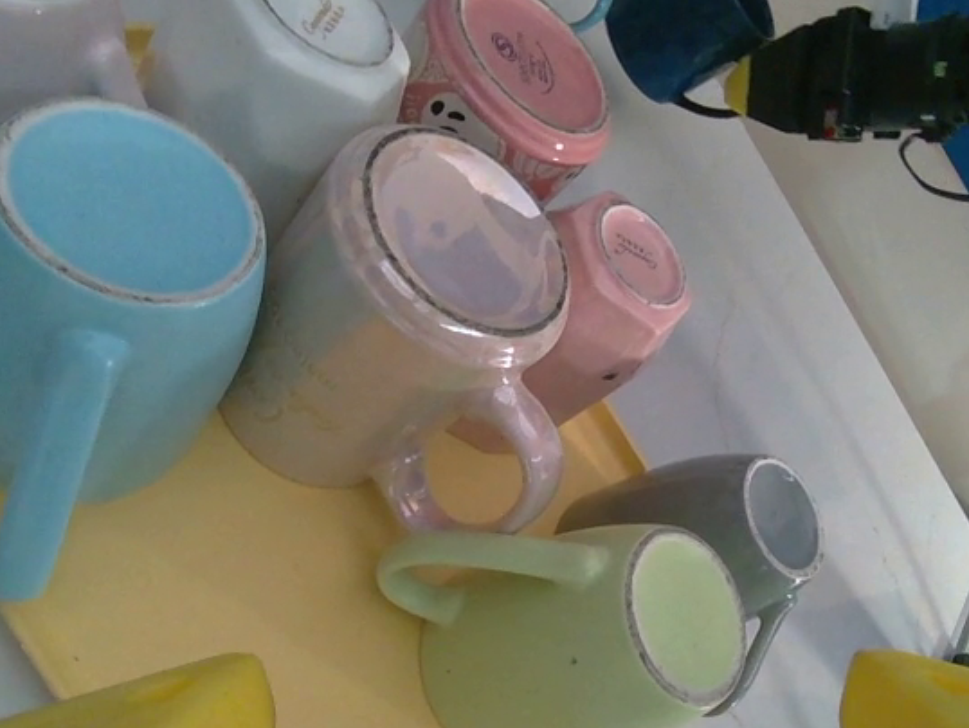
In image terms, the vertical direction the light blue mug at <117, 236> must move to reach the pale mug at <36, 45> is up.
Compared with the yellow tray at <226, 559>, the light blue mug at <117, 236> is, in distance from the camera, closer.
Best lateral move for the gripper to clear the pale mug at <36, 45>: right.
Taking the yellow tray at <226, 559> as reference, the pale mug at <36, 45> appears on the left side in the photo.
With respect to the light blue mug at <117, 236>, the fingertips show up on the right side of the frame.
